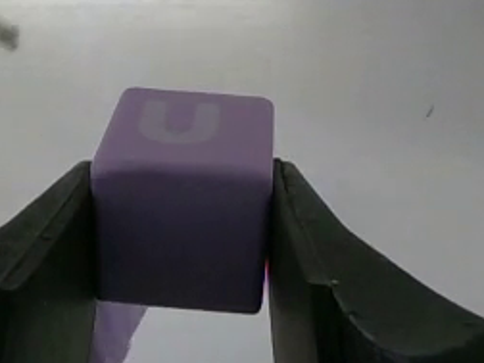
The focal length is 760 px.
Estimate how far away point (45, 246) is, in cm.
9.8
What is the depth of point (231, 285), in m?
0.131
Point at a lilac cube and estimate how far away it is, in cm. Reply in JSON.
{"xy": [185, 158], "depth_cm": 12.7}
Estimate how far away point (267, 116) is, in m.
0.144
